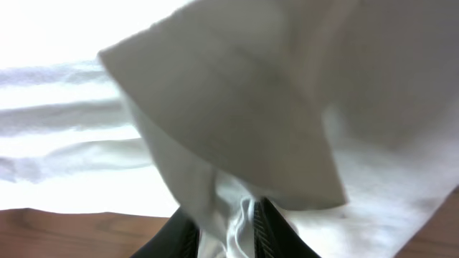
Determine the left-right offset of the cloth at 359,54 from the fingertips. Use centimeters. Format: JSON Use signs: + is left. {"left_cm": -5.5}
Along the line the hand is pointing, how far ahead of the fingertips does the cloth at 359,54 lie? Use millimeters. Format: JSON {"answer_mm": 30}
